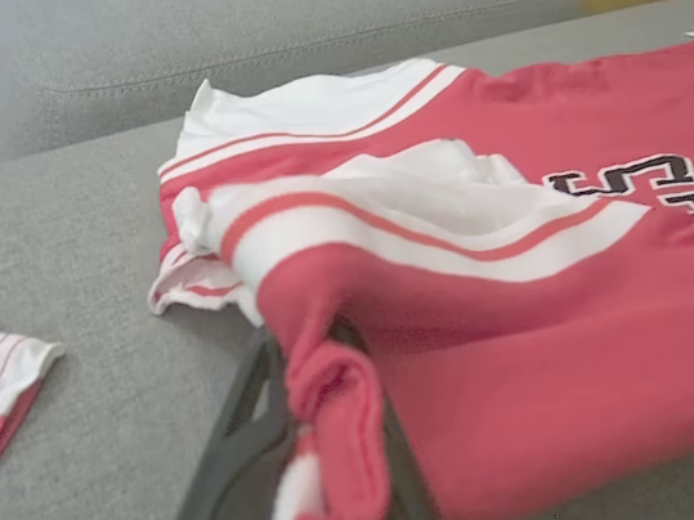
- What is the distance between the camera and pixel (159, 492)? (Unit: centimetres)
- Approx. 15.3 centimetres
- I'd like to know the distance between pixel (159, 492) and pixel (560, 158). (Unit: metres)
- Approx. 0.207 metres
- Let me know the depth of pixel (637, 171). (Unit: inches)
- Approx. 10.1 inches
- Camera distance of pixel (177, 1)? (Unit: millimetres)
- Approx. 521 millimetres
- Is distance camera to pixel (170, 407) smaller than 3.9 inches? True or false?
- False
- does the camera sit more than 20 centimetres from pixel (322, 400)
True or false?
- False
